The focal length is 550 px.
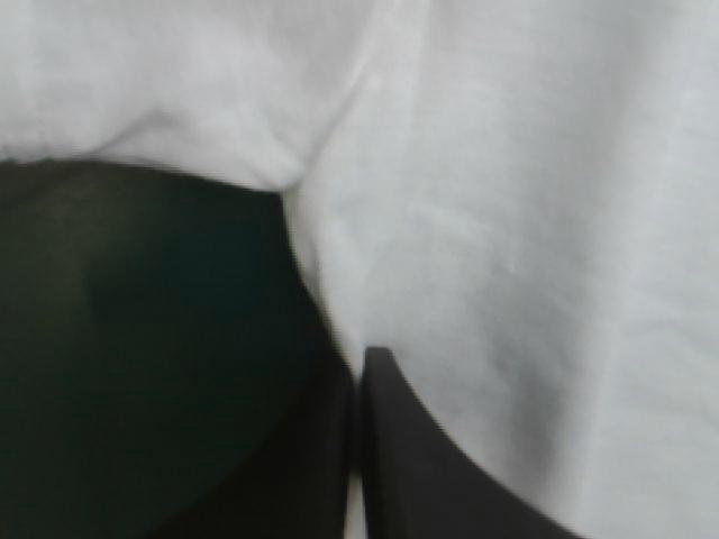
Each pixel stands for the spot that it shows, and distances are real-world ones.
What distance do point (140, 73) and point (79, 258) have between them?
40mm

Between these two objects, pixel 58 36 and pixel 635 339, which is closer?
pixel 58 36

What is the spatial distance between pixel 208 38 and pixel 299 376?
7.0cm

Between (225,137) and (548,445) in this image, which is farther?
(548,445)

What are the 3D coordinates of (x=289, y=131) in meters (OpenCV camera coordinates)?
(-0.012, -0.019, 0.098)

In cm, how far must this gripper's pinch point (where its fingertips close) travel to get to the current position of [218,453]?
3.6

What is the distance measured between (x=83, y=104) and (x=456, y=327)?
0.271 ft

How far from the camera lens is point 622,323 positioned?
0.12 m

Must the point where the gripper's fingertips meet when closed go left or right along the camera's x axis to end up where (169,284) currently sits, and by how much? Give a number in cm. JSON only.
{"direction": "left", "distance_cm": 3.9}

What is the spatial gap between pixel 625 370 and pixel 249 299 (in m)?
0.08

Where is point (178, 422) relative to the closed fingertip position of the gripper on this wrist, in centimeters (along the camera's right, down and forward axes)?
(-4.0, 0.8, 0.1)

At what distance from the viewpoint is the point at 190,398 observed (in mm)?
119

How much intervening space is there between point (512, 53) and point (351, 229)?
44 mm

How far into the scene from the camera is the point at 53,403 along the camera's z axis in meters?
0.12

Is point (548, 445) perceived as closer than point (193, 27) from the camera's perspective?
No

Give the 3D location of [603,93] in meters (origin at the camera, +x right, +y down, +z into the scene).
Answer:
(0.047, -0.028, 0.105)

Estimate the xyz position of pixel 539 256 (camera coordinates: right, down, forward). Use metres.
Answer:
(0.038, 0.003, 0.115)

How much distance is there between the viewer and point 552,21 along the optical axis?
3.97 inches

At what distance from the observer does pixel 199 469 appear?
0.12 meters

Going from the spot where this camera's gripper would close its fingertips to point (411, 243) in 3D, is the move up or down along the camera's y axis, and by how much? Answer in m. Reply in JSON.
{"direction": "up", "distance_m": 0.031}

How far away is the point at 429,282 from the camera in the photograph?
0.12 m

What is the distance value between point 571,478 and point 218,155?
0.358ft

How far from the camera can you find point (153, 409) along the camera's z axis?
0.392 ft

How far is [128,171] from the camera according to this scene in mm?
103

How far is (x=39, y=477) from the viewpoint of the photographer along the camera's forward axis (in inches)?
4.82
